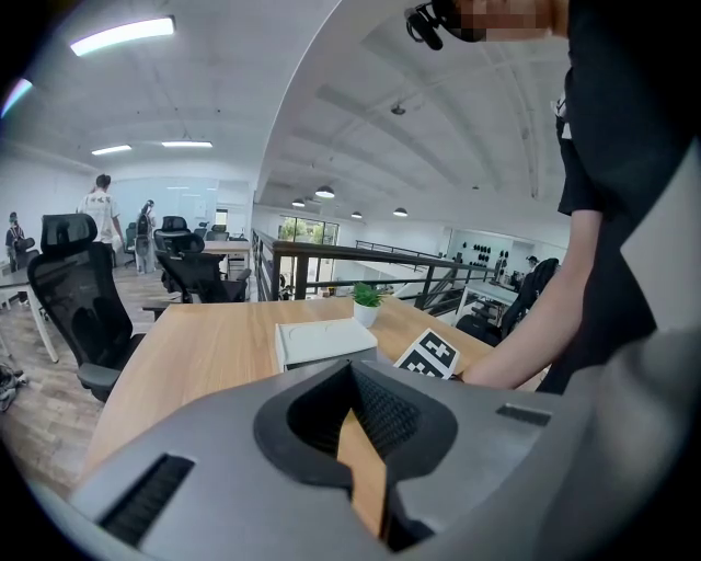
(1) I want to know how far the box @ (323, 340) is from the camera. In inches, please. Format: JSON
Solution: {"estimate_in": 16.2}
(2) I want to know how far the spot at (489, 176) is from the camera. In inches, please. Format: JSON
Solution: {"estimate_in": 126.0}
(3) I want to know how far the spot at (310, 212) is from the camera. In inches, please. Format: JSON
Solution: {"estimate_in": 245.2}
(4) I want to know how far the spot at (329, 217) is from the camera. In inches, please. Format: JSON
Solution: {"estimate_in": 251.9}
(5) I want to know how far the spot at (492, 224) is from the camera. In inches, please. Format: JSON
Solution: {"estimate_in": 156.6}
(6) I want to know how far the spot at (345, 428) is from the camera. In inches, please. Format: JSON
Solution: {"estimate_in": 10.0}
